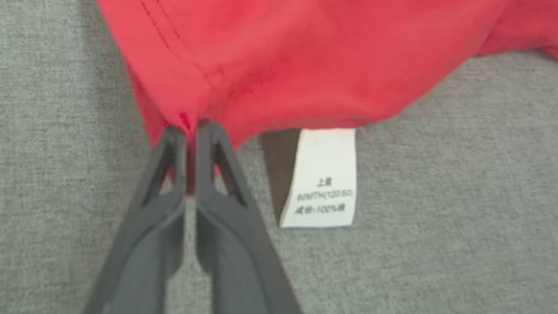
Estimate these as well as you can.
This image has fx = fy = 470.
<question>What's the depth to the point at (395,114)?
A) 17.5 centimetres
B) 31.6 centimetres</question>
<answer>A</answer>
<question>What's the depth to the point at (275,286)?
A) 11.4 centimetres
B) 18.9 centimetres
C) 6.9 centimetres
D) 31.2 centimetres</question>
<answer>C</answer>
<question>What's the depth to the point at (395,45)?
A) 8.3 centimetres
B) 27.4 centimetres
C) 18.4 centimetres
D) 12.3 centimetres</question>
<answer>C</answer>
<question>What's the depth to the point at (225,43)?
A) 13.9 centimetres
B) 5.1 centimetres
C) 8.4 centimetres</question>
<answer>A</answer>
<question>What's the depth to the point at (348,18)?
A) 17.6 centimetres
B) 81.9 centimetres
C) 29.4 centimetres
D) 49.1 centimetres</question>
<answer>A</answer>
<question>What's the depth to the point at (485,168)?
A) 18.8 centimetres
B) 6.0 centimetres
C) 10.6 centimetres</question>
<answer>A</answer>
